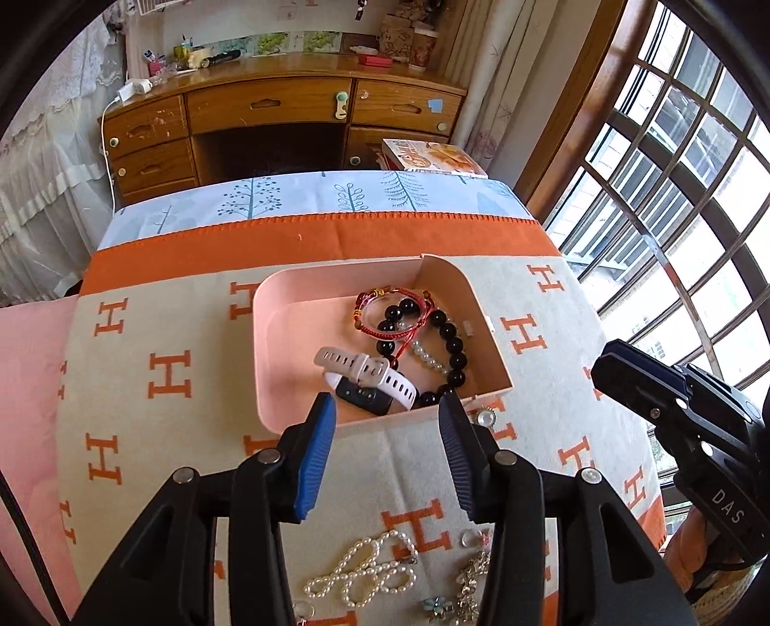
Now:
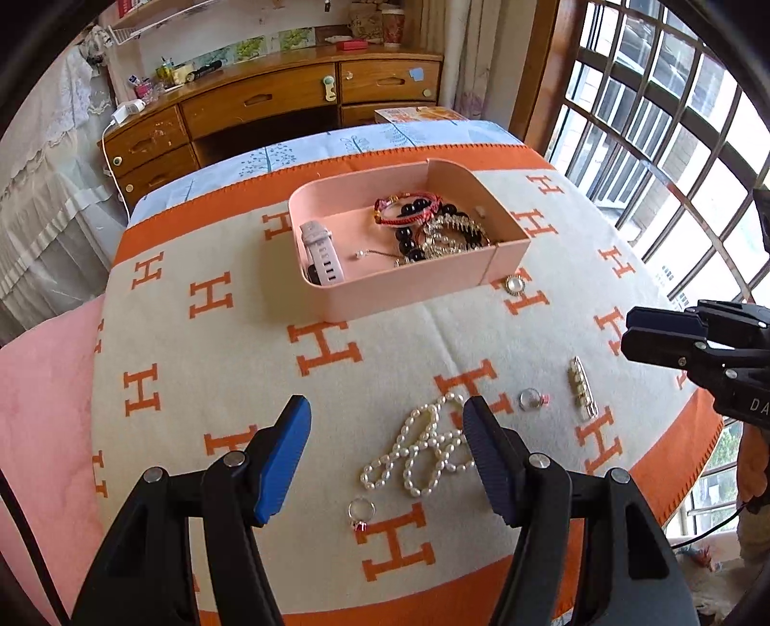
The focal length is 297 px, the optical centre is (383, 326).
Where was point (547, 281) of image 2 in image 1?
[521, 411]
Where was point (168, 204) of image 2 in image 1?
[141, 233]
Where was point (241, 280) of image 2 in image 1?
[201, 367]
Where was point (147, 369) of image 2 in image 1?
[108, 439]
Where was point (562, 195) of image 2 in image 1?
[562, 293]
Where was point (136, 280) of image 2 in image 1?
[99, 326]
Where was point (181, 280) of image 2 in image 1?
[142, 344]
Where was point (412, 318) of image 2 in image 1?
[370, 452]
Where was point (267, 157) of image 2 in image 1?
[251, 194]
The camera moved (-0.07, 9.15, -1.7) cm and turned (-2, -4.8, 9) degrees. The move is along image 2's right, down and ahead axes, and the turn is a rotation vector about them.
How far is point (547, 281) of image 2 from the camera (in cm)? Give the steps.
Match in image 1: (521, 411)
Lens distortion: too large to triangulate
Depth ~ 25.3 cm
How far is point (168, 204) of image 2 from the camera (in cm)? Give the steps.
Match in image 1: (141, 233)
Lens distortion: too large to triangulate
Depth ~ 31.8 cm
